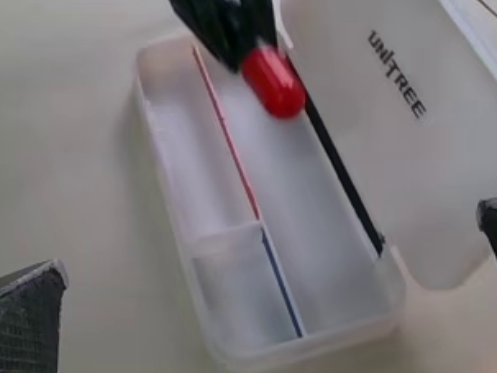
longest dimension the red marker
around 1.2 inches
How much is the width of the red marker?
around 0.7 inches
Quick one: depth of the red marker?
around 10.5 inches
